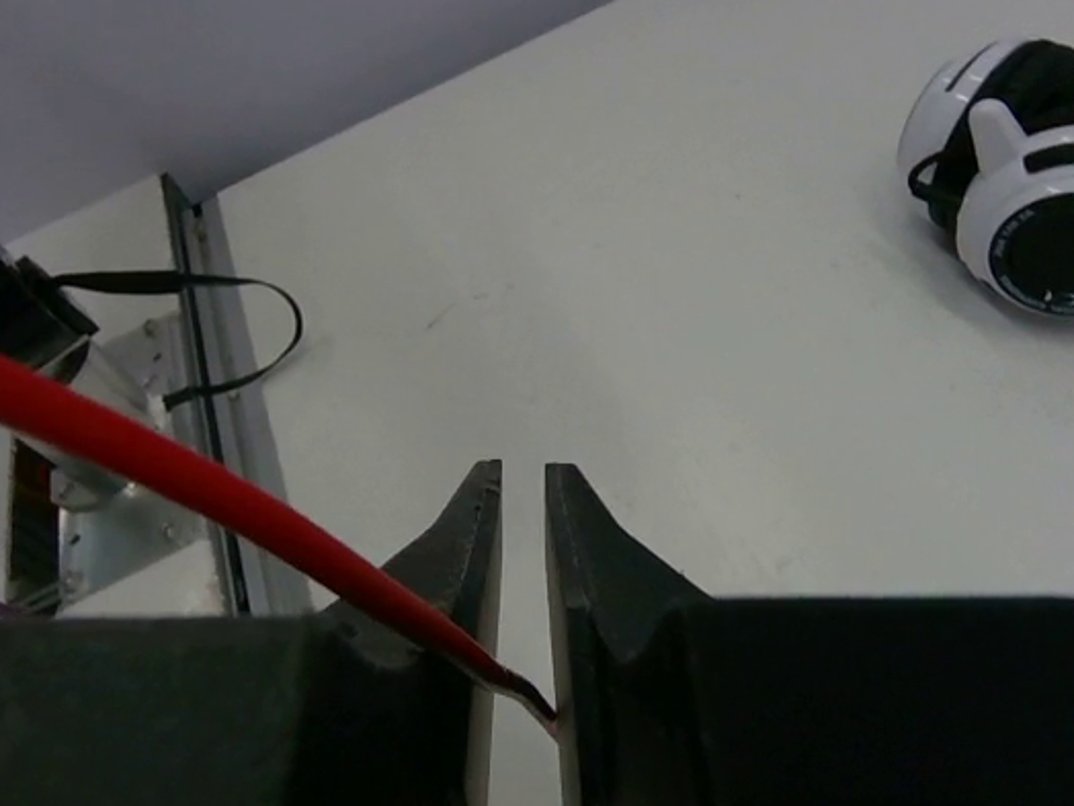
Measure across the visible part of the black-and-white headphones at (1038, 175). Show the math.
Actual size ≈ 12.8 cm
Edges: (1038, 42), (1038, 310)
Size in pixels = 310 − 42 = 268 px
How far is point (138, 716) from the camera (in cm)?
3.2
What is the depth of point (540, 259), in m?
0.52
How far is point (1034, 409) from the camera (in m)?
0.37
